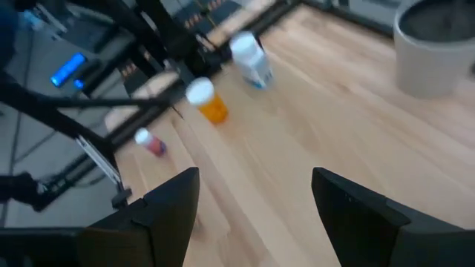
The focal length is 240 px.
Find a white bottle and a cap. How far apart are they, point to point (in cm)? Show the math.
White bottle: at (249, 58), depth: about 36.4 cm
Cap: at (200, 89), depth: about 37.1 cm
Difference in the image plane: about 8.8 cm
Depth difference = 37.1 - 36.4 = 0.7 cm
Total distance = sqrt(difference in the image plane^2 + depth difference^2) = sqrt(8.8^2 + 0.7^2) = 8.8 cm
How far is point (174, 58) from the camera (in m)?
0.648
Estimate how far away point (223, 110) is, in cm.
39.9
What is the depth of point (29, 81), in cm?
323.9
